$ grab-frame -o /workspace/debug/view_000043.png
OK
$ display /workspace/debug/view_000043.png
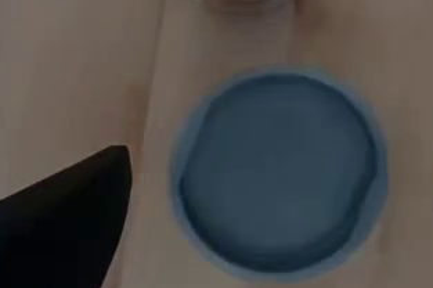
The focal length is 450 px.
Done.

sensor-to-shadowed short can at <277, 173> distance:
145 millimeters.
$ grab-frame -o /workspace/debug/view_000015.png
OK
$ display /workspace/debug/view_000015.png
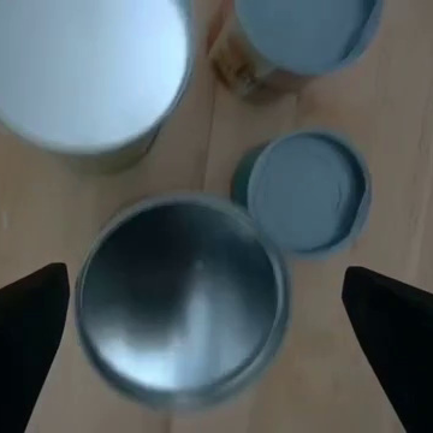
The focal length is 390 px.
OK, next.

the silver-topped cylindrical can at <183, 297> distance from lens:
121 millimeters.
